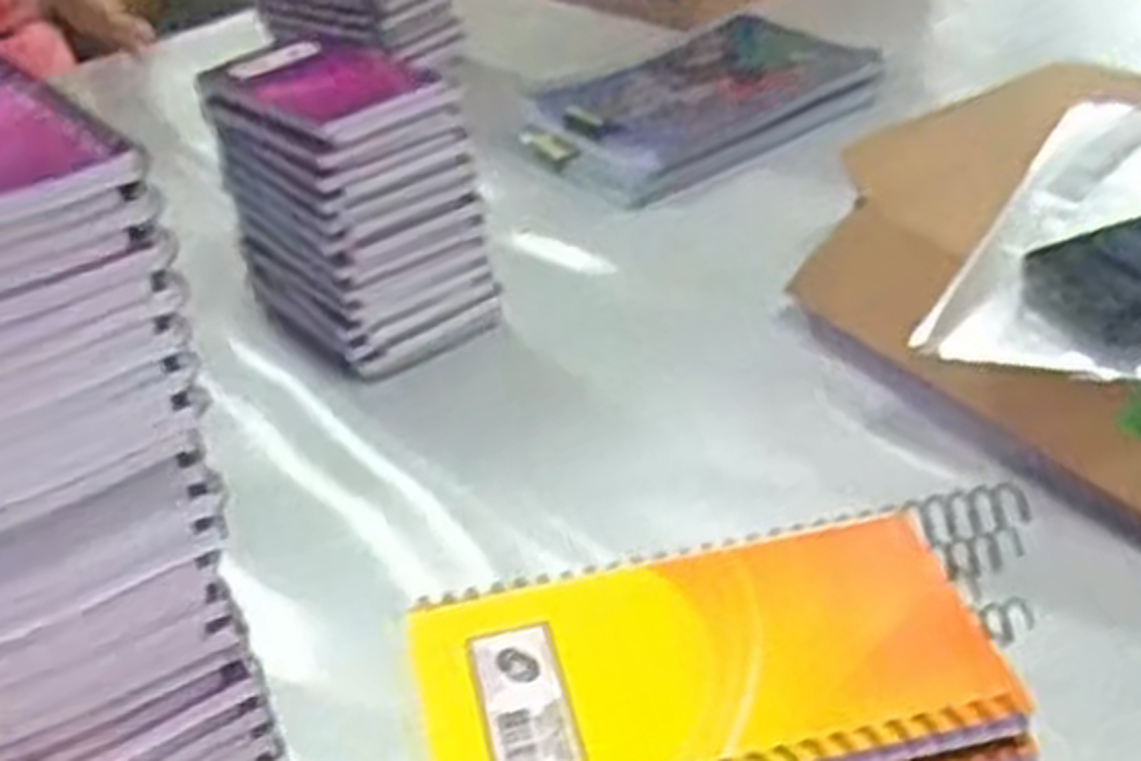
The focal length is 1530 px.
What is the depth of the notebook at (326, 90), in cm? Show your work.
Opposite edges: (209, 70), (444, 113)
Physical size ≈ 12.7 cm
Size in the image = √((444 − 209)² + (113 − 70)²) = 239 px
Distance from the camera = focal length × physical size ÷ size in the image = 1530 × 12.7 ÷ 239 = 81.3 cm
